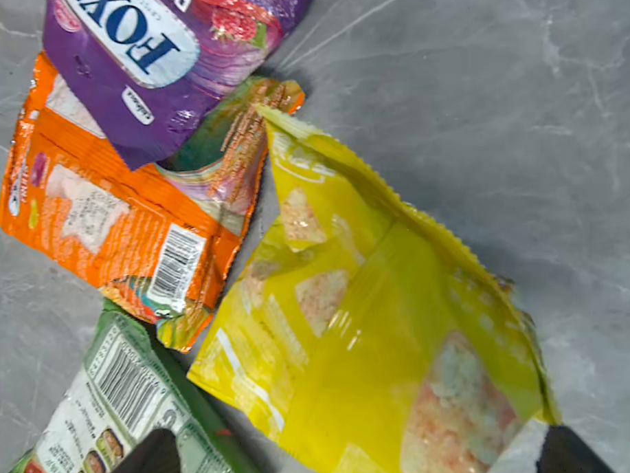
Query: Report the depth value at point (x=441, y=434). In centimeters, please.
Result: 11.9cm
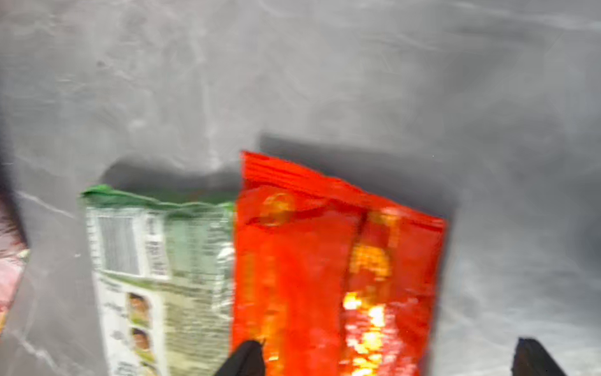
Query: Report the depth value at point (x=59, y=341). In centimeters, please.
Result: 33.4cm
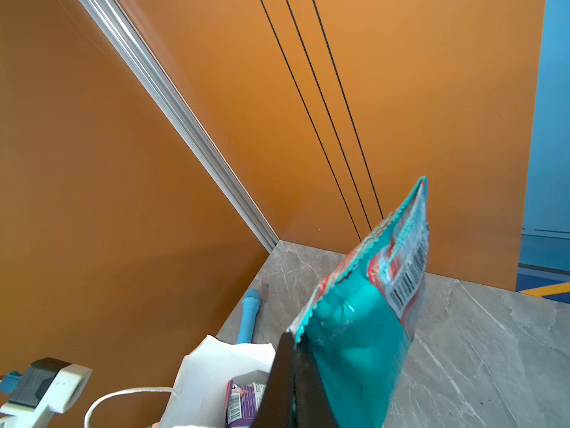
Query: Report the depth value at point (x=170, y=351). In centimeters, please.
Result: 64.4cm
